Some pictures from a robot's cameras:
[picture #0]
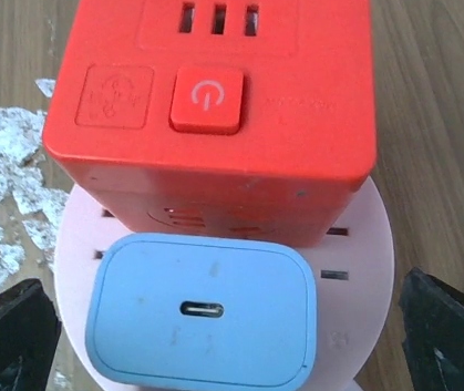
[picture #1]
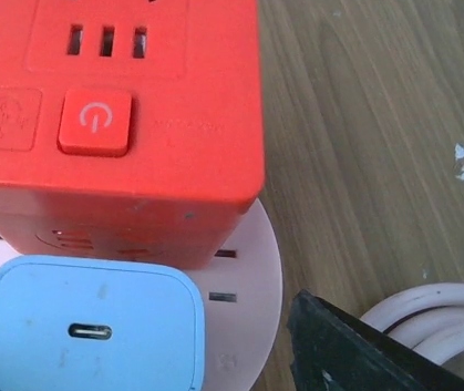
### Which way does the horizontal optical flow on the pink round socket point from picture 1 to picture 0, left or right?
Right

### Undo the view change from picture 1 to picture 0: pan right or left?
Right

